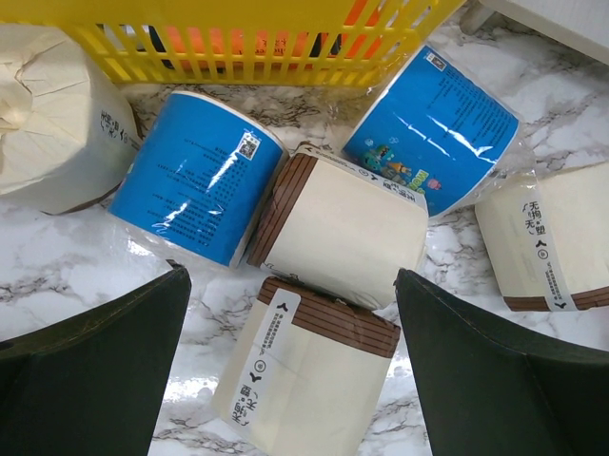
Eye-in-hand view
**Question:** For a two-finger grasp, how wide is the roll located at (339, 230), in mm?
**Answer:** 110

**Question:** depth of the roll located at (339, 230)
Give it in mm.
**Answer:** 251

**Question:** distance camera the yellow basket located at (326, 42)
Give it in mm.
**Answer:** 278

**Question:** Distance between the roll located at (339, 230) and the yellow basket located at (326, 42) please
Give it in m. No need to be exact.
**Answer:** 0.14

